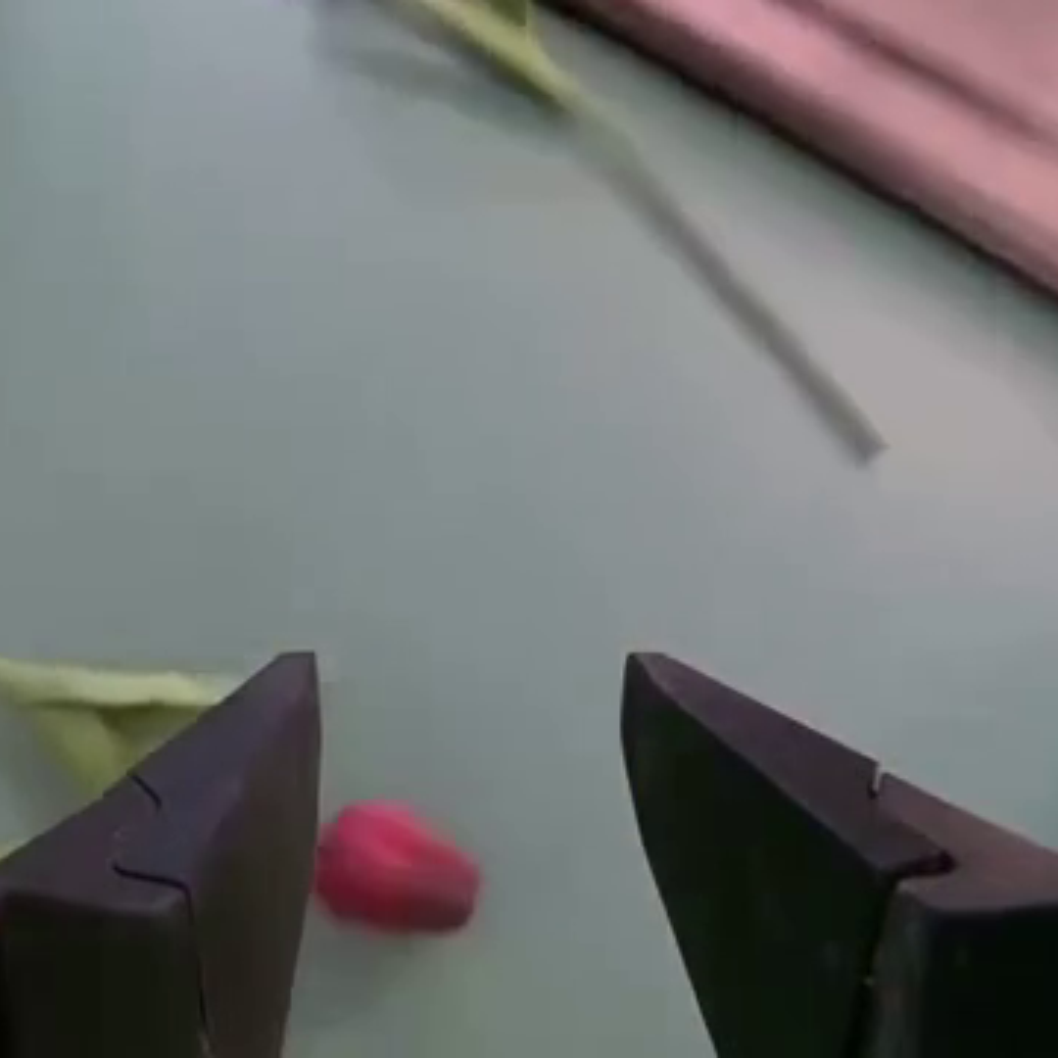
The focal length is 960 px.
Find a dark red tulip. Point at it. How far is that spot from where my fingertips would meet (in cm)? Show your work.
Where the fingertips would meet: pixel (497, 694), depth ~ 10.9 cm
Dark red tulip: pixel (392, 865), depth ~ 25.4 cm
Forward = object depth - fingertip depth = 25.4 - 10.9 = 14.5 cm
Right of the fingertips ~ -1.4 cm
Down from the fingertips ~ 7.0 cm
Distance = sqrt(forward**2 + right**2 + down**2) = sqrt(14.5**2 + (-1.4)**2 + 7.0**2) = 16.2 cm
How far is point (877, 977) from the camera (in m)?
0.062
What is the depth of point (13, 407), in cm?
32.8
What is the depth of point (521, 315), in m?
0.357
